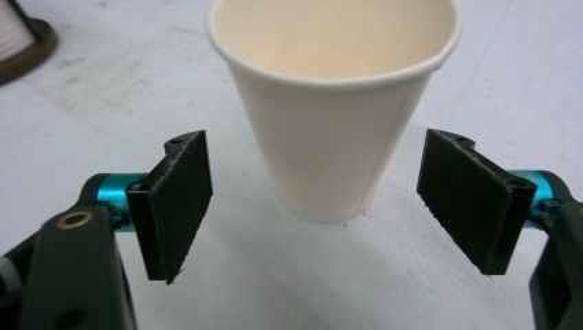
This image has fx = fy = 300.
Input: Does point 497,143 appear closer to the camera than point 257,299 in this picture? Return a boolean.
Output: False
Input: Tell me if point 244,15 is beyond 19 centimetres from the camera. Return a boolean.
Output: False
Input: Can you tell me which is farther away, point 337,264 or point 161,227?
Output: Point 337,264
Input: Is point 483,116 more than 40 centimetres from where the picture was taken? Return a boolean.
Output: False
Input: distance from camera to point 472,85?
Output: 19.7 centimetres
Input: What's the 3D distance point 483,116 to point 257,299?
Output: 16.6 centimetres
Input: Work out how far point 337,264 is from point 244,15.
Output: 10.6 centimetres
